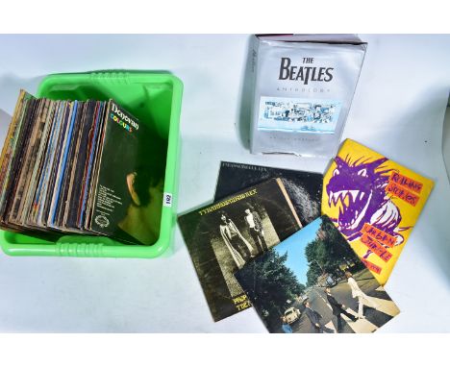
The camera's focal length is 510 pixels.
### Can you tell me which is farther away, the yellow album cover seen at (x=372, y=205) or pixel (x=119, y=212)?
[a] the yellow album cover seen at (x=372, y=205) [b] pixel (x=119, y=212)
[a]

### Tell me the distance from the viewpoint to pixel (x=195, y=201).
[a] 2.5 m [b] 7.9 m [c] 1.4 m [d] 4.5 m
[c]

### How far away does pixel (x=412, y=241) sit from the point where this was shot?
[a] 1.4 m [b] 2.2 m [c] 0.9 m [d] 3.4 m
[a]

### How far away from the viewer does pixel (x=42, y=115) sit?
[a] 2.1 m [b] 1.2 m [c] 0.7 m
[b]

### Give me the direct distance from pixel (x=119, y=212) to the yellow album cover seen at (x=372, y=205).
[a] 0.7 m [b] 1.1 m
[a]

### In the actual world, pixel (x=42, y=115) is how far from pixel (x=195, y=201)?
[a] 0.9 m [b] 0.7 m [c] 0.5 m [d] 0.3 m
[c]

